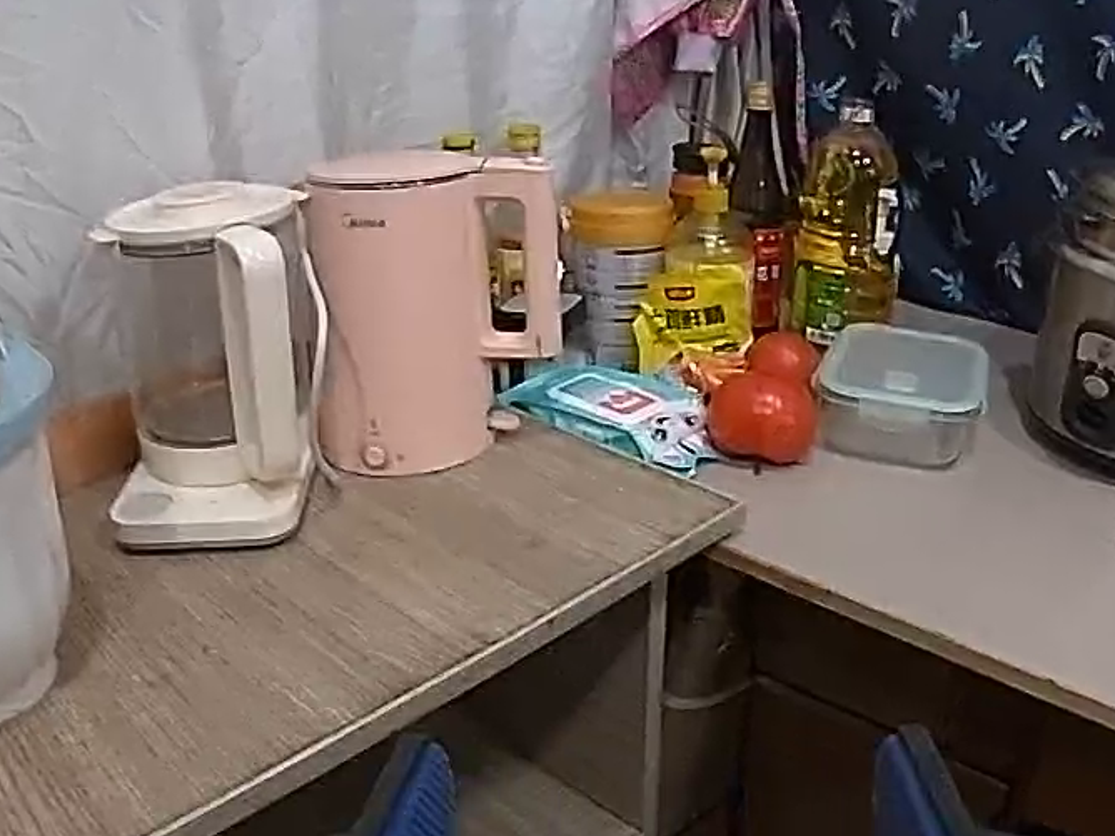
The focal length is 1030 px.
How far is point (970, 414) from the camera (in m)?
0.847
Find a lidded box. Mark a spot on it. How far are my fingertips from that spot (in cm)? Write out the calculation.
Where the fingertips would meet: pixel (656, 750), depth ≈ 13.1 cm
Lidded box: pixel (902, 397), depth ≈ 84.5 cm
Ahead = object depth - fingertip depth = 84.5 - 13.1 = 71.4 cm
Right of the fingertips ≈ 20.4 cm
Down from the fingertips ≈ -10.6 cm
Distance = √(ahead² + right² + down²) = √(71.4² + 20.4² + (-10.6)²) = 75.0 cm
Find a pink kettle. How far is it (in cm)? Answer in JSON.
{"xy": [409, 319], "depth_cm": 72.5}
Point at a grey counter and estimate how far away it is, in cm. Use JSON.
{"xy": [1077, 603], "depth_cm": 68.7}
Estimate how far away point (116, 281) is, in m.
0.709
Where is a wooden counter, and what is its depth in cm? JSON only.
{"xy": [259, 669], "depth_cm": 55.1}
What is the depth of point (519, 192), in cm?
72.8
